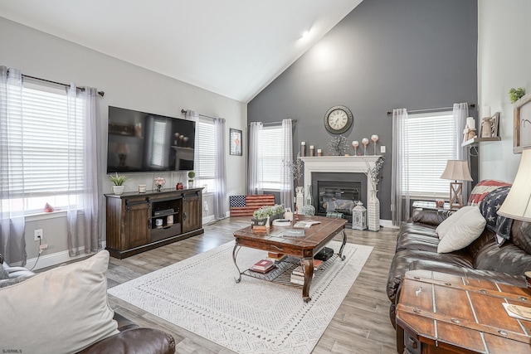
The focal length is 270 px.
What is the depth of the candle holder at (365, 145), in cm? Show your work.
Opposite edges: (364, 137), (366, 155)
Physical span ≈ 35.8 cm
Span in pixels = √((366 - 364)² + (155 - 137)²) = 18 px
Depth = focal length × physical span / span in pixels = 270 × 35.8 / 18 = 537.0 cm
